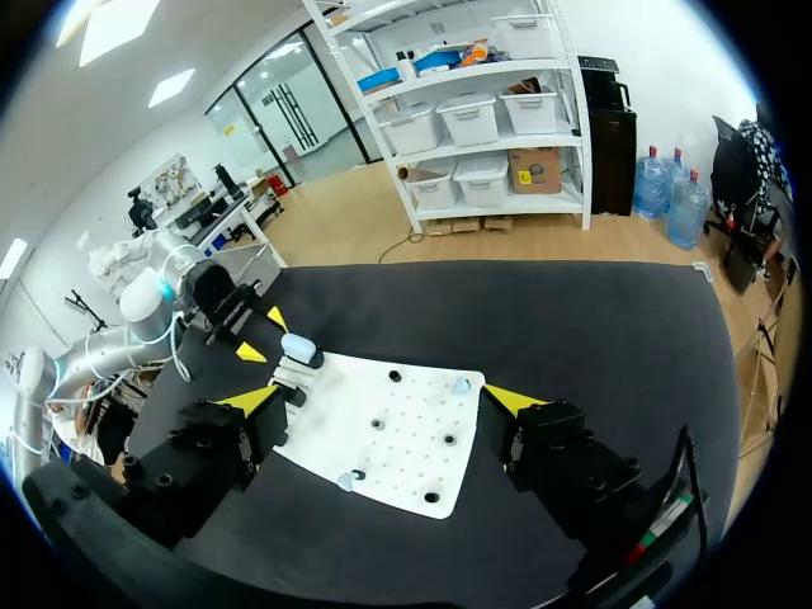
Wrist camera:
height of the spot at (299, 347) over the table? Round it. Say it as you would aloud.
Six centimetres.

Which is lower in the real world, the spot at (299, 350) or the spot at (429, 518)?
The spot at (429, 518).

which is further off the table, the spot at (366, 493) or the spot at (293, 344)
The spot at (293, 344).

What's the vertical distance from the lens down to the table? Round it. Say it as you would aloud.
Twenty-seven centimetres.

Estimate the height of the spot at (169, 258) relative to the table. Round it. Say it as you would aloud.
Twenty-two centimetres.

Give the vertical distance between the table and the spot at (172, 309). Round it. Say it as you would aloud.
Fifteen centimetres.

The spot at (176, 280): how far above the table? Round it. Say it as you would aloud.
Nineteen centimetres.

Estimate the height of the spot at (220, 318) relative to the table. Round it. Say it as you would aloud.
Eleven centimetres.

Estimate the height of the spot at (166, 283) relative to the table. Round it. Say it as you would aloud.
Nineteen centimetres.

